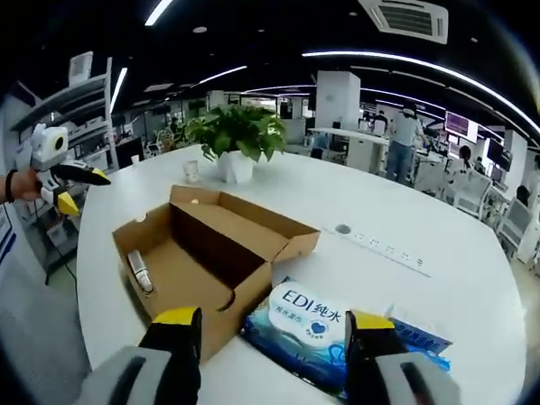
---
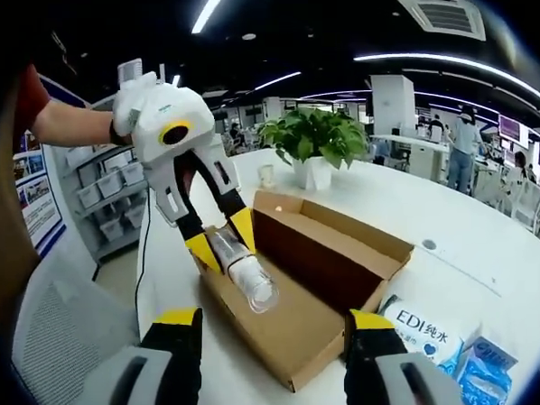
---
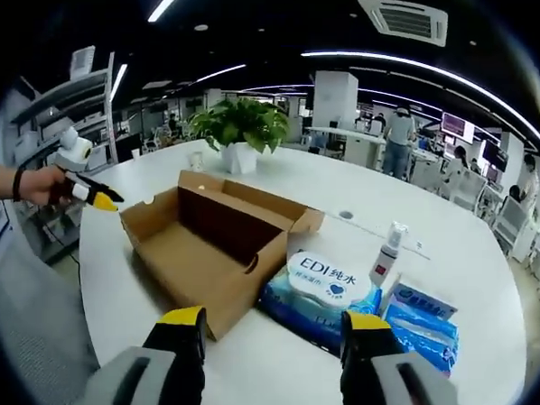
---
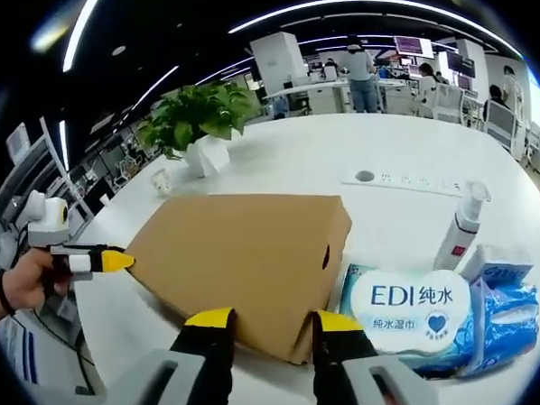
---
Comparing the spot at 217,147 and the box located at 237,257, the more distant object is the spot at 217,147.
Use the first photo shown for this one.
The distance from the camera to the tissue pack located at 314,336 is 15 cm.
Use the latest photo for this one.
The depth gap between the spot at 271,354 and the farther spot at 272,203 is 10 cm.
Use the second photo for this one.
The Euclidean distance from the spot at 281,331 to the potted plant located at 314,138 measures 55 cm.
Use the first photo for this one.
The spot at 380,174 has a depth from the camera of 305 cm.
